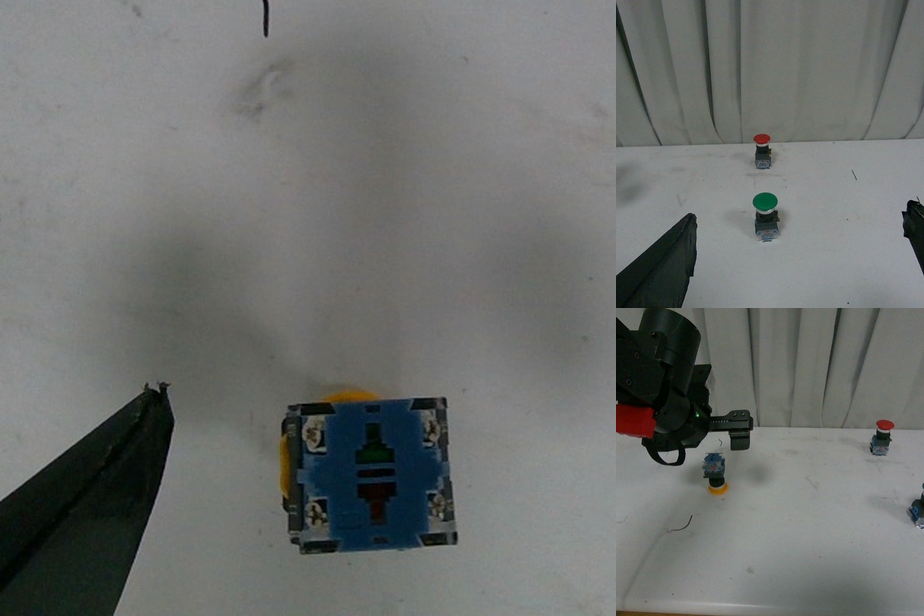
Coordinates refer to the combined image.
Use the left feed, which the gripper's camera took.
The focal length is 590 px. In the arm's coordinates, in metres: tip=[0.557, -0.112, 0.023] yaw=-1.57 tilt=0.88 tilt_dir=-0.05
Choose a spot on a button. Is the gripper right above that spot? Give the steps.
Button: pixel (374, 476)
Where the gripper would land: (381, 410)
Error right in the picture ≈ -0.001 m
Error up in the picture ≈ -0.013 m
Picture right, in the arm's axes = (cos(yaw), sin(yaw)) = (cos(-1.57), sin(-1.57)) = (0.001, -1.000)
Picture up, in the arm's axes = (-sin(yaw), cos(yaw)) = (1.000, 0.001)
Move = error right · picture right + error up · picture up = -0.001 · (0.001, -1.000) + (-0.013) · (1.000, 0.001) = (-0.013, 0.001) m
Target = tip + move = (0.557, -0.112) + (-0.013, 0.001) = (0.544, -0.111) m
Length of the move = √((-0.013)² + 0.001²) = 0.013 m
Lined up (within 0.02 m)? 0.013 < 0.02, so yes
